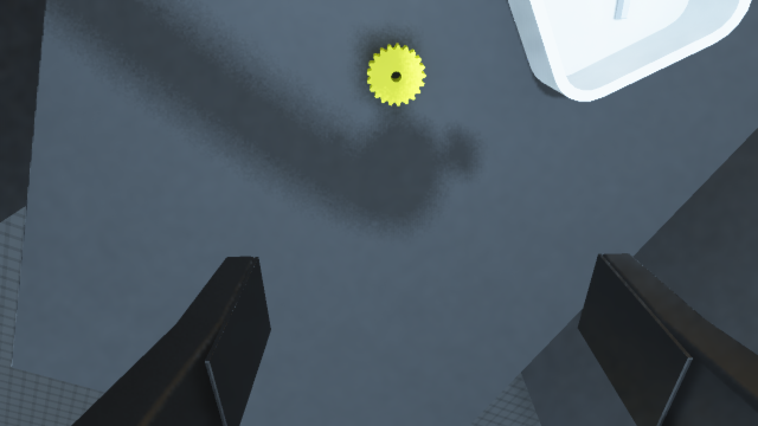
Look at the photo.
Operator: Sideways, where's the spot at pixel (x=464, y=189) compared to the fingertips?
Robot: 2.6 in right
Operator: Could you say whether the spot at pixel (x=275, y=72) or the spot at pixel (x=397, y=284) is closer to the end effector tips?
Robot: the spot at pixel (x=275, y=72)
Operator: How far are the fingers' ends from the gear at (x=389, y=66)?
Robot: 9.8 in
